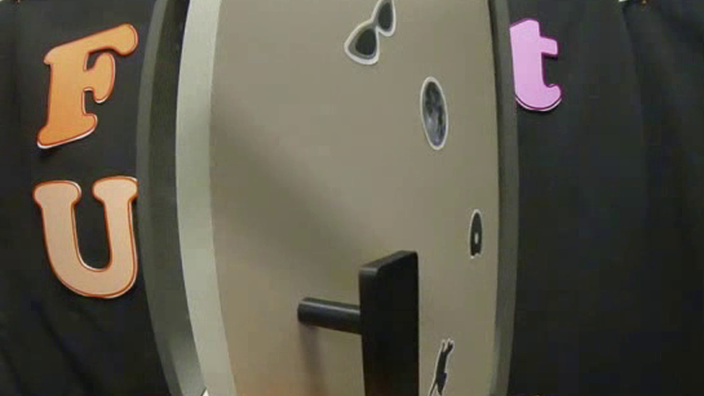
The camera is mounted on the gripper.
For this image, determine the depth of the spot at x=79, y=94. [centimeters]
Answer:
84.6cm
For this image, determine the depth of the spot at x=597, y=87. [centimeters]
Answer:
99.9cm
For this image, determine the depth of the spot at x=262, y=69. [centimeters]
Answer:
13.4cm
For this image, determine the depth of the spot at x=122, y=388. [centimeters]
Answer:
82.6cm
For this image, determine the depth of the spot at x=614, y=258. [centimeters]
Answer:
96.9cm
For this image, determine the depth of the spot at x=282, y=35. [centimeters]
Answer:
14.1cm
